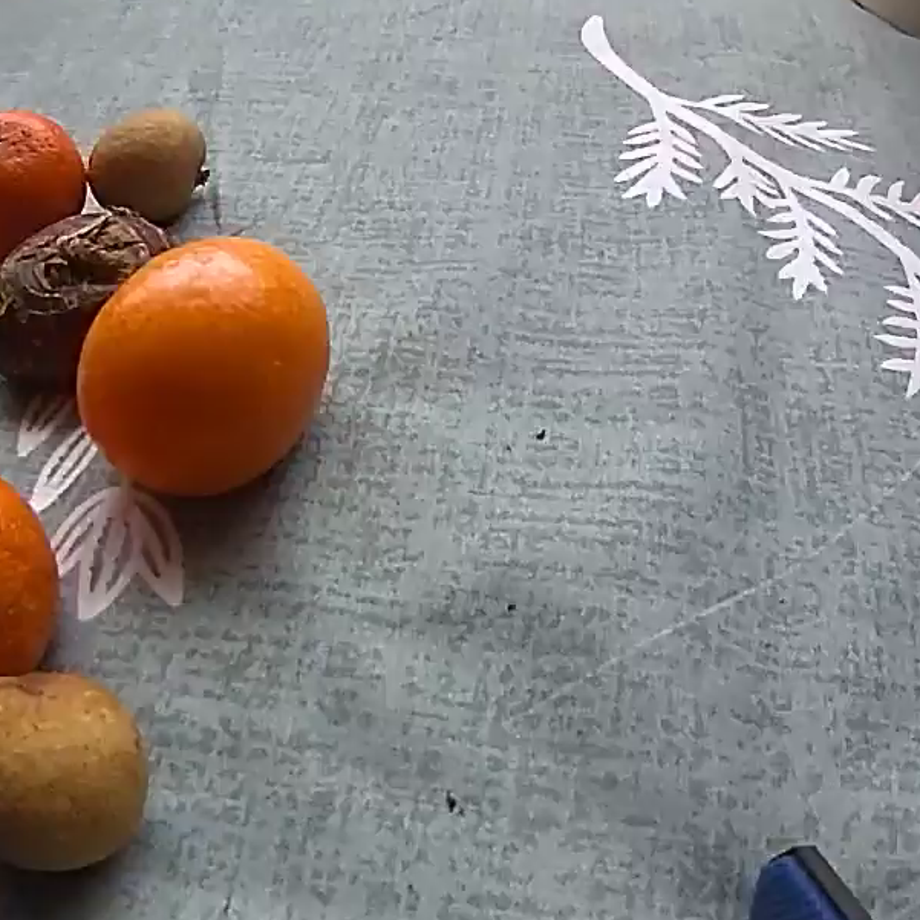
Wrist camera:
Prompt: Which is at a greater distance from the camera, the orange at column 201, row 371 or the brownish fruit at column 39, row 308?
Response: The brownish fruit

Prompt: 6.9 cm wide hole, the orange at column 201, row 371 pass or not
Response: Yes

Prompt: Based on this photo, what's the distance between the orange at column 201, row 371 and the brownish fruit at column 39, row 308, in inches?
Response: About 2 in

